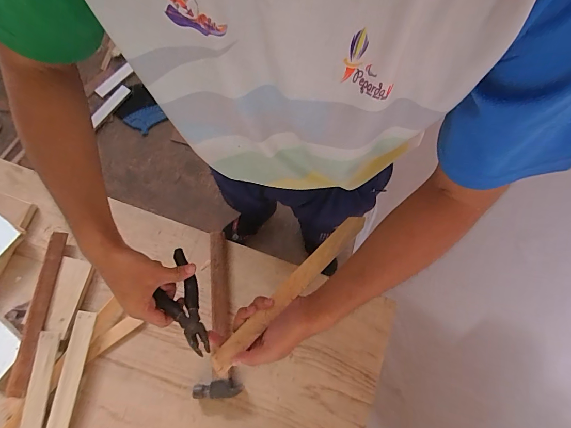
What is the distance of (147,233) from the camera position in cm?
69.9

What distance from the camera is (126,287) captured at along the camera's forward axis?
0.420m

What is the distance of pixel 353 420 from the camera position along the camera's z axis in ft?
2.021

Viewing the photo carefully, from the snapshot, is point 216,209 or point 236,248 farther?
point 216,209

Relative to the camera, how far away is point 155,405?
620 millimetres

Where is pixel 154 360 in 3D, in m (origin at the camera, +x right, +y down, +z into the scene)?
(-0.252, 0.282, 0.644)

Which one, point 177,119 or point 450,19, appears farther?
point 177,119

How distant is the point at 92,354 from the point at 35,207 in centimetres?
33.0

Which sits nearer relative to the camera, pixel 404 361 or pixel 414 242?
pixel 414 242

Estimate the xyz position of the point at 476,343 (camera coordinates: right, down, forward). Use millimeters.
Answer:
(582, 393, 1021)

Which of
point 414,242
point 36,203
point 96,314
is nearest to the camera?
point 414,242

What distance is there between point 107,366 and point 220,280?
262 millimetres

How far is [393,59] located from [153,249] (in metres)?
0.611

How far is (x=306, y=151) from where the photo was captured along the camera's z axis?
0.392m

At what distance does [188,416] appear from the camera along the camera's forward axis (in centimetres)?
61.3

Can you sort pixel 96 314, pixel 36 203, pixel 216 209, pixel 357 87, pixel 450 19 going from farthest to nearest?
pixel 216 209 > pixel 36 203 > pixel 96 314 > pixel 357 87 > pixel 450 19

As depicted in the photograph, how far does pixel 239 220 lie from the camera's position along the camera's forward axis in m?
1.421

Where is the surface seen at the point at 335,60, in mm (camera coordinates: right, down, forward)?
(38, -116, 253)

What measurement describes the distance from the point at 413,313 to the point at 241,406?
742 mm

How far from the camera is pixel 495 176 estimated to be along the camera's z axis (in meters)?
0.334

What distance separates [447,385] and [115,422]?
36.07 inches

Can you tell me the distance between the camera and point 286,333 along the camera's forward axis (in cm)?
41.4

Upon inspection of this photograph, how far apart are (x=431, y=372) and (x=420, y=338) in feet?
0.336
